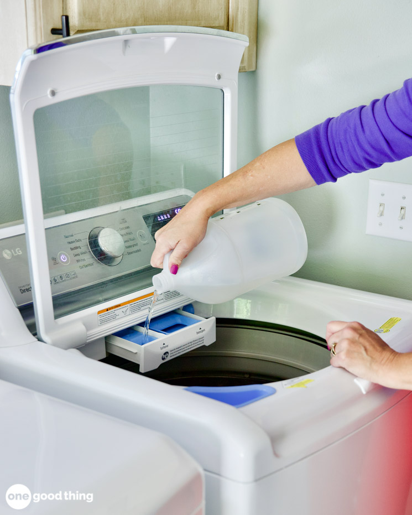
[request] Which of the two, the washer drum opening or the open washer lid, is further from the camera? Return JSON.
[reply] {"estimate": "washer drum opening"}
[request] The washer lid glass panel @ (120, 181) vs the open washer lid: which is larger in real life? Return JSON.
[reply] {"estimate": "open washer lid"}
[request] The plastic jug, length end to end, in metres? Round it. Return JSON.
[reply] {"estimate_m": 0.3}
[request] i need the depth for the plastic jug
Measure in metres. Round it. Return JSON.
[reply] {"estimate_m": 1.6}
